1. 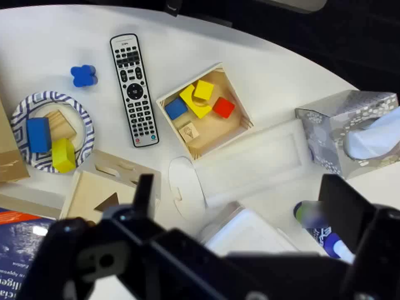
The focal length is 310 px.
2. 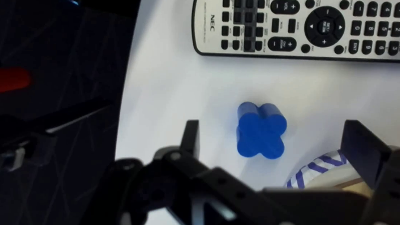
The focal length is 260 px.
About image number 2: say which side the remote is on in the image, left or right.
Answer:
right
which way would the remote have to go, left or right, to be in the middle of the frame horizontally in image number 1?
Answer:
right
